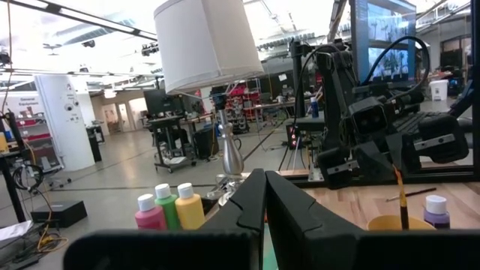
- which object is farther from the fingertips, the white cap at (436, 202) or the green bottle at (166, 198)? just the name please.
- the green bottle
- Which way across the photo must the white cap at (436, 202) be dragged so that it reaches the yellow bottle at (189, 206)? Answer right or left.
- left
- The white cap at (436, 202) is where the pink bottle at (148, 217) has to end up. Which way does it move, left or right?
- right
